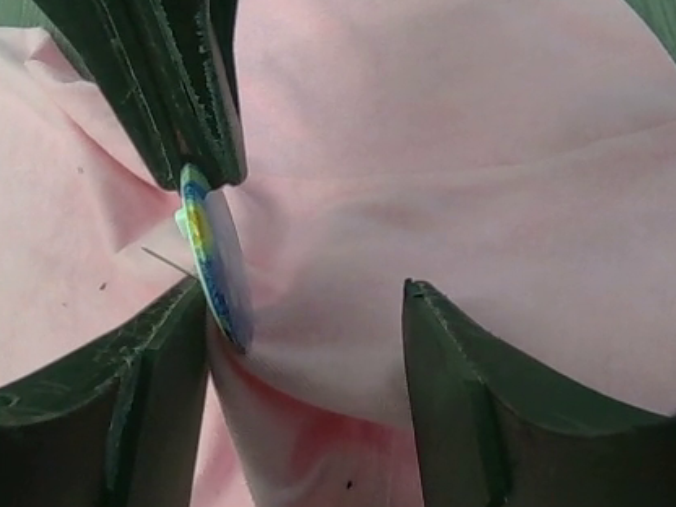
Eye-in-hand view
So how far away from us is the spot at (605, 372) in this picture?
Looks like 17.6 cm.
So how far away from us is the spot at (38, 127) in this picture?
Looks like 25.6 cm.
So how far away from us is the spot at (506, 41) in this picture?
Looks like 21.6 cm.
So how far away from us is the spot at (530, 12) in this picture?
Looks like 21.7 cm.
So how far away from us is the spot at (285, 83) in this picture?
Looks like 23.3 cm.
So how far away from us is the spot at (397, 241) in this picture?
Looks like 20.4 cm.
